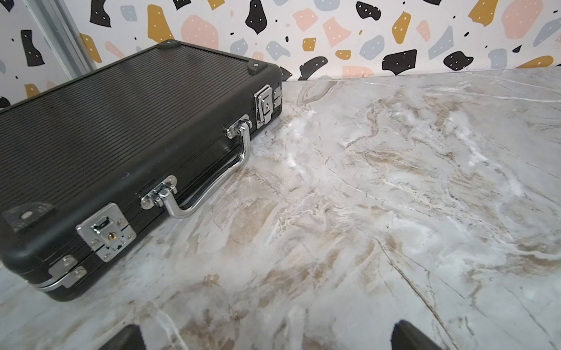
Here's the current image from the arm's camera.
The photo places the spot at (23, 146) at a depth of 8 inches.
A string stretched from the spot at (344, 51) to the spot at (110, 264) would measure 17 inches.
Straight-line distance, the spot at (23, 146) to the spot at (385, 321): 12 inches.
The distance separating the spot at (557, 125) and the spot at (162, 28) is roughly 21 inches.
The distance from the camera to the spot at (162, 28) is 15 inches.
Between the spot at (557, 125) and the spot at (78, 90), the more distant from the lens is the spot at (557, 125).
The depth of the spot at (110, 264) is 7 inches.
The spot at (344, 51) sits 17 inches from the camera.
